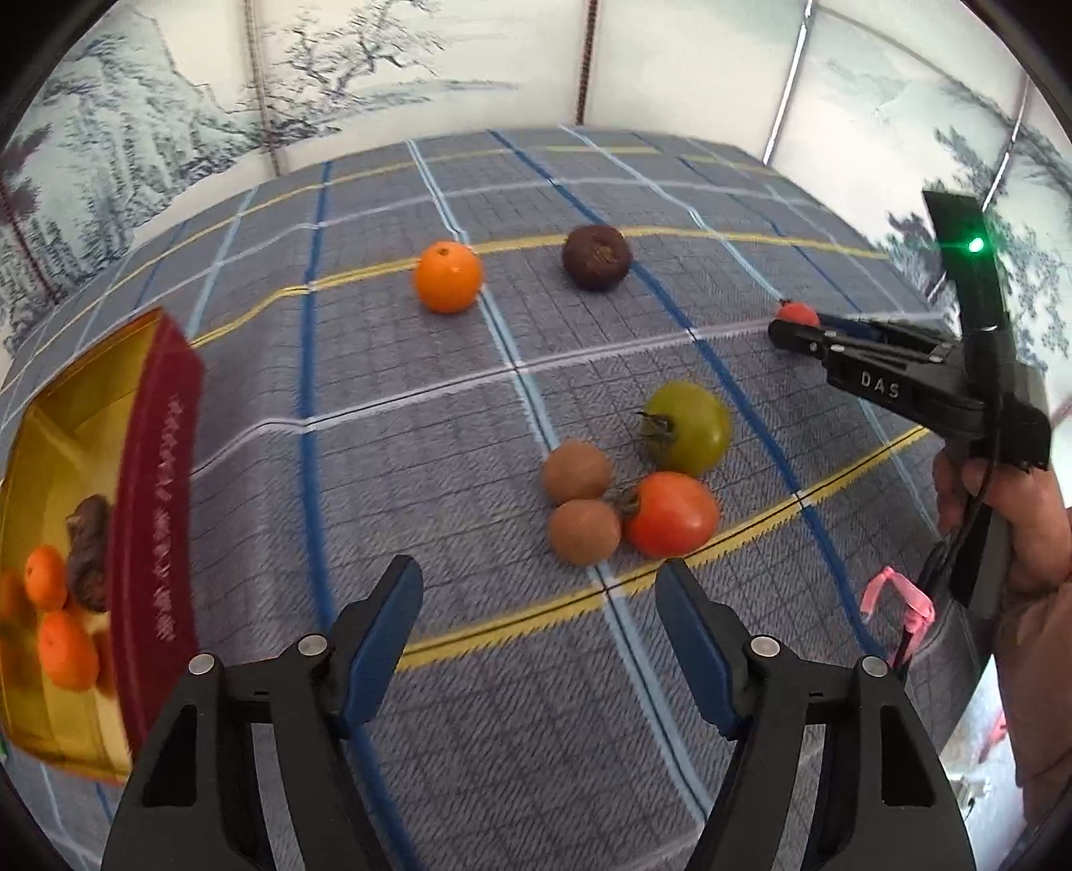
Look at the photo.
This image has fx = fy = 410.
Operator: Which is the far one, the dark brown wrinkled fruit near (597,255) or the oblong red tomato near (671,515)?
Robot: The dark brown wrinkled fruit is farther.
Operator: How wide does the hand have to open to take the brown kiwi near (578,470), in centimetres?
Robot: About 2.6 cm, judging by the image.
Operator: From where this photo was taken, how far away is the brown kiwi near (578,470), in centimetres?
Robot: 14.7 cm, roughly.
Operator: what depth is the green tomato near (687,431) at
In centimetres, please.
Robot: It's roughly 14.7 cm from the lens.
